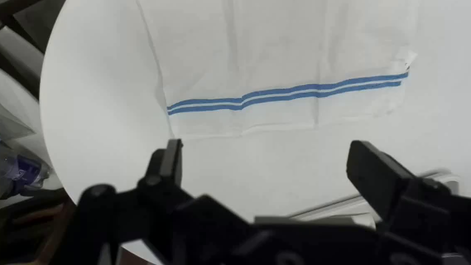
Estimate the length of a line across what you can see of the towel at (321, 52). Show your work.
Actual size ≈ 41.6 cm
Edge pixels: (153, 52), (413, 52)
Size in pixels = 413 - 153 = 260 px
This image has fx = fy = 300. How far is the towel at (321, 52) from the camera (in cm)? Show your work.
Depth = focal length × actual size / size in pixels = 300 × 41.6 / 260 = 48.0 cm
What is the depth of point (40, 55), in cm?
82.5
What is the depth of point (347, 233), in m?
0.09
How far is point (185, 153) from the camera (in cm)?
59.0
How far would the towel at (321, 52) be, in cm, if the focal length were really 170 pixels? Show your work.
Depth = focal length × actual size / size in pixels = 170 × 41.6 / 260 = 27.2 cm
